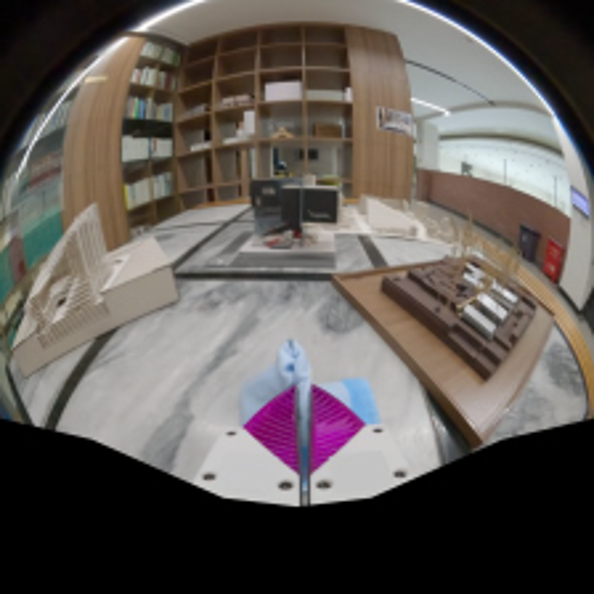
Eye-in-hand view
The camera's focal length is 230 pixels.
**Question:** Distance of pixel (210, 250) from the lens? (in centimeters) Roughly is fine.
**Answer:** Close to 71cm.

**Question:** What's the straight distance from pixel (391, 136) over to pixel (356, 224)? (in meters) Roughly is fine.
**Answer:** Estimated: 1.95m.

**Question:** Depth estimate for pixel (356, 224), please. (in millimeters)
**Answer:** It's about 980mm away.

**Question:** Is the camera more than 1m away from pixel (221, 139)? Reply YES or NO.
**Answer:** YES

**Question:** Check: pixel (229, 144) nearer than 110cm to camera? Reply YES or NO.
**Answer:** NO

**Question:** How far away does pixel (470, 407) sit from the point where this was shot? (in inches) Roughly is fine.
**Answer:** 8in.

